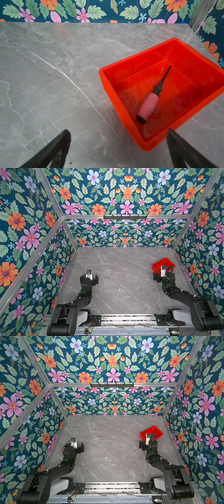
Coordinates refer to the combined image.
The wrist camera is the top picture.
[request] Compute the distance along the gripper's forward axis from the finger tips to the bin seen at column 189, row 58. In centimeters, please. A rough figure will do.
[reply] 14
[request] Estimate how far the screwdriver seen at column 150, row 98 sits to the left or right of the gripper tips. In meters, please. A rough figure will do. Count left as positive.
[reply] -0.07
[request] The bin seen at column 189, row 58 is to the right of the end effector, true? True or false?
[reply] True
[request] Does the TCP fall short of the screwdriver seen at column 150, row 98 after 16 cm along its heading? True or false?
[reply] False
